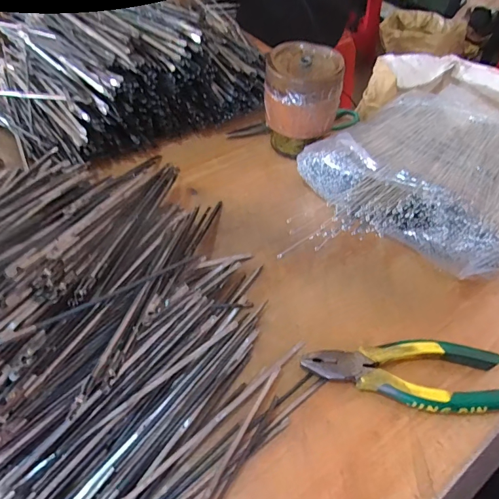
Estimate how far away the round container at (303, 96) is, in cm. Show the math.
Edges: (303, 41), (303, 139)
Physical size ~ 11.2 cm
Apparent size = 139 - 41 = 98 px
Focal length ~ 390 px
Depth = focal length * physical size / apparent size = 390 * 11.2 / 98 = 44.6 cm
